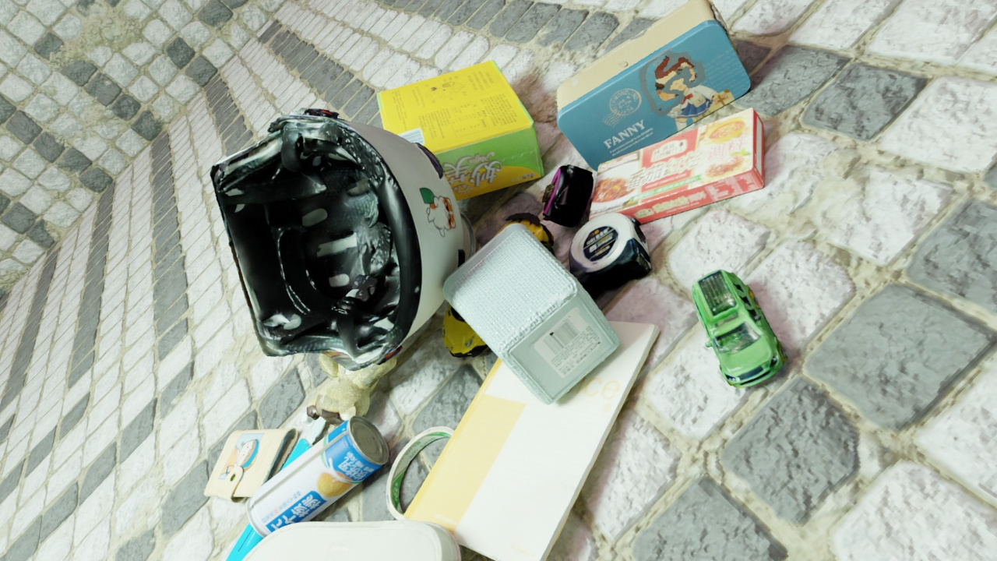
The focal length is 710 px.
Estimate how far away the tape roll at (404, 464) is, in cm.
60.4
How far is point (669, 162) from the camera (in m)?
0.616
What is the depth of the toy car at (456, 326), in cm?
68.3
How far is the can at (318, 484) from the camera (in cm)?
66.3
